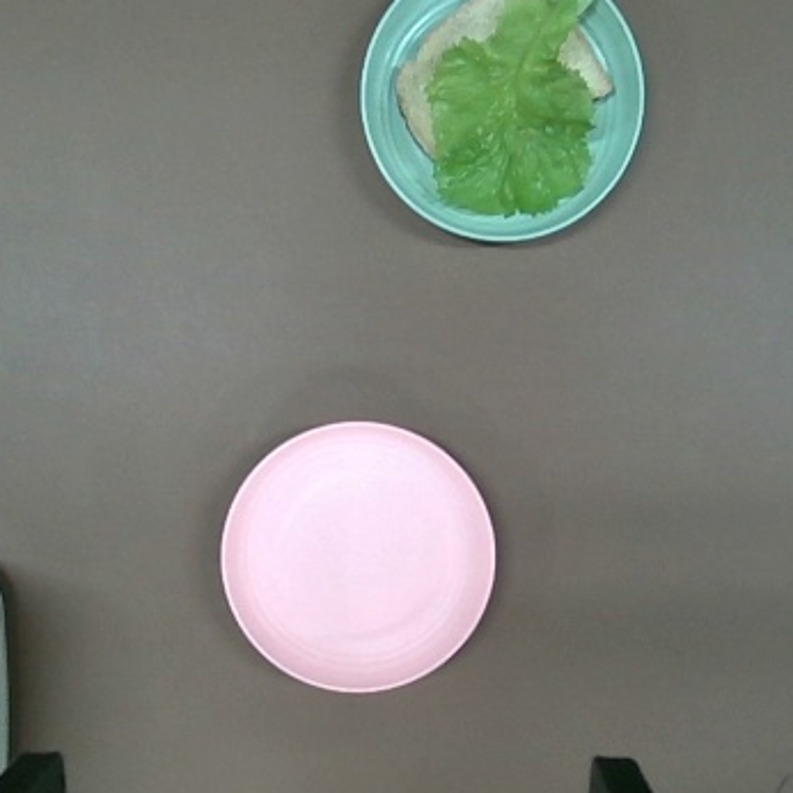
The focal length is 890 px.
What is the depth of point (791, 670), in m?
0.682
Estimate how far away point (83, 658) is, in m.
0.670
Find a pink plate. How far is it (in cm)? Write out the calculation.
Position in the image: (358, 532)
Edges: (223, 556), (493, 556)
Span in the image = 493 - 223 = 270 px
Actual span: about 19.7 cm
Distance from the camera = focal length * actual span / span in the image = 890 * 19.7 / 270 = 64.9 cm
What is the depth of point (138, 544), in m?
0.663
